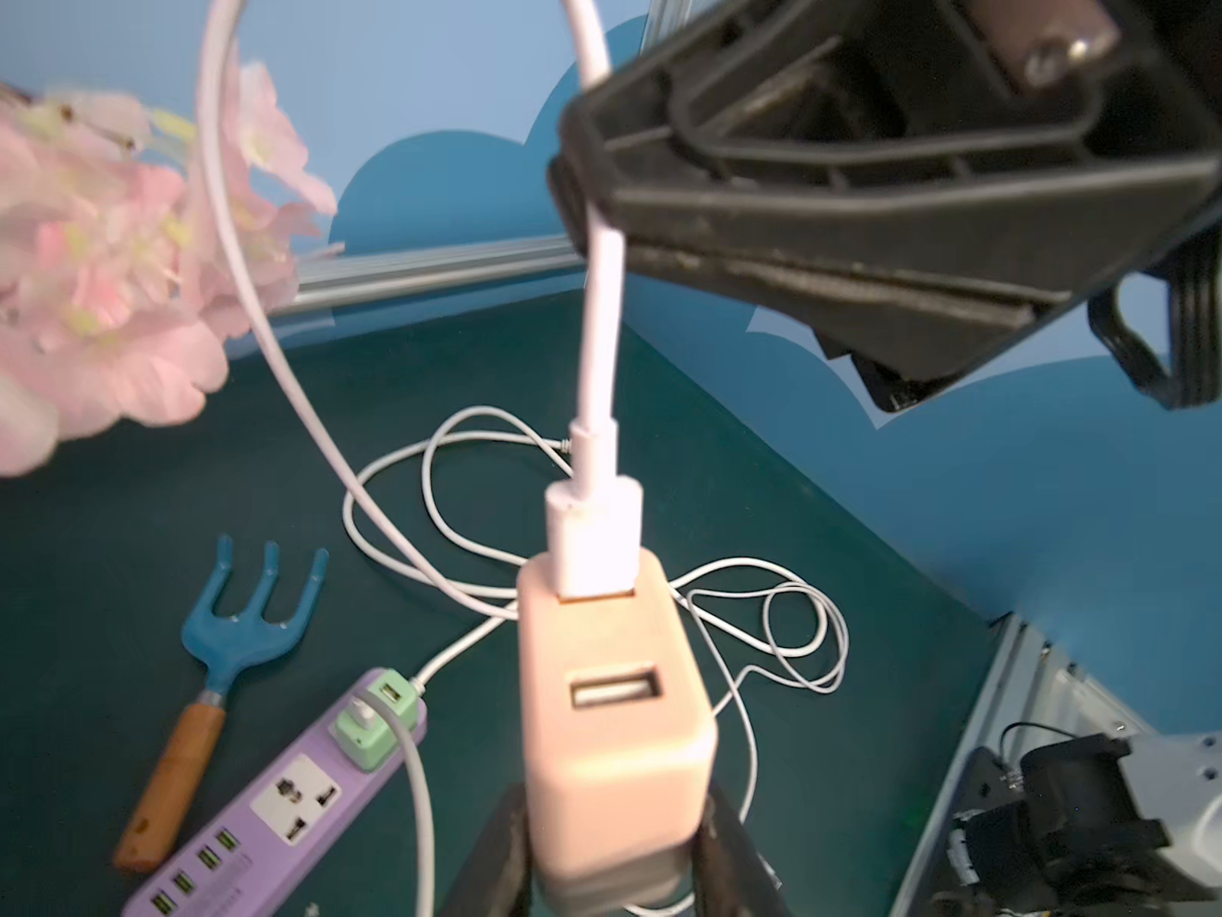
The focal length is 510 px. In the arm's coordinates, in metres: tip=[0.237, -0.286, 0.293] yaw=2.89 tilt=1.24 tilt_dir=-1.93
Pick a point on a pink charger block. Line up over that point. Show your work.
Pink charger block: pixel (612, 716)
Going straight down, the gripper lands at: (610, 790)
Offset right in the image: about -0.009 m
Offset up in the image: about 0.001 m
Image right, in the arm's axes = (cos(yaw), sin(yaw)) = (cos(2.89), sin(2.89)) = (-0.969, 0.249)
Image up, in the arm's axes = (-sin(yaw), cos(yaw)) = (-0.249, -0.969)
Move = offset right * image right + offset up * image up = -0.009 * (-0.969, 0.249) + 0.001 * (-0.249, -0.969) = (0.008, -0.003) m
Goal = tip + move = (0.237, -0.286) + (0.008, -0.003) = (0.245, -0.289) m
Length of the move = sqrt(0.008^2 + (-0.003)^2) = 0.009 m
Already lined up (within 0.02 m)? 0.009 < 0.02, so yes
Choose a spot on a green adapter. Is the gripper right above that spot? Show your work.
Green adapter: pixel (363, 743)
Going straight down, the gripper lands at: (610, 790)
Offset right in the image: about -0.075 m
Offset up in the image: about 0.075 m
Image right, in the arm's axes = (cos(yaw), sin(yaw)) = (cos(2.89), sin(2.89)) = (-0.969, 0.249)
Image up, in the arm's axes = (-sin(yaw), cos(yaw)) = (-0.249, -0.969)
Move = offset right * image right + offset up * image up = -0.075 * (-0.969, 0.249) + 0.075 * (-0.249, -0.969) = (0.054, -0.091) m
Goal = tip + move = (0.237, -0.286) + (0.054, -0.091) = (0.291, -0.377) m
Length of the move = sqrt(0.054^2 + (-0.091)^2) = 0.106 m
Lined up (within 0.02 m)? 0.106 >= 0.02, so no
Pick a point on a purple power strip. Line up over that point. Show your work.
Purple power strip: pixel (267, 801)
Going straight down, the gripper lands at: (610, 790)
Offset right in the image: about -0.119 m
Offset up in the image: about 0.052 m (measured in the arm's xy plane; from this camera angle, the point appears below the landing spot)
Image right, in the arm's axes = (cos(yaw), sin(yaw)) = (cos(2.89), sin(2.89)) = (-0.969, 0.249)
Image up, in the arm's axes = (-sin(yaw), cos(yaw)) = (-0.249, -0.969)
Move = offset right * image right + offset up * image up = -0.119 * (-0.969, 0.249) + 0.052 * (-0.249, -0.969) = (0.102, -0.080) m
Goal = tip + move = (0.237, -0.286) + (0.102, -0.080) = (0.339, -0.366) m
Length of the move = sqrt(0.102^2 + (-0.080)^2) = 0.130 m
Already lined up (within 0.02 m)? 0.130 >= 0.02, so no
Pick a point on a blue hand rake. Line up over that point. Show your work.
Blue hand rake: pixel (234, 634)
Going straight down, the gripper lands at: (610, 790)
Offset right in the image: about -0.179 m
Offset up in the image: about 0.145 m
Image right, in the arm's axes = (cos(yaw), sin(yaw)) = (cos(2.89), sin(2.89)) = (-0.969, 0.249)
Image up, in the arm's axes = (-sin(yaw), cos(yaw)) = (-0.249, -0.969)
Move = offset right * image right + offset up * image up = -0.179 * (-0.969, 0.249) + 0.145 * (-0.249, -0.969) = (0.137, -0.185) m
Goal = tip + move = (0.237, -0.286) + (0.137, -0.185) = (0.374, -0.471) m
Length of the move = sqrt(0.137^2 + (-0.185)^2) = 0.230 m
Already lined up (within 0.02 m)? 0.230 >= 0.02, so no
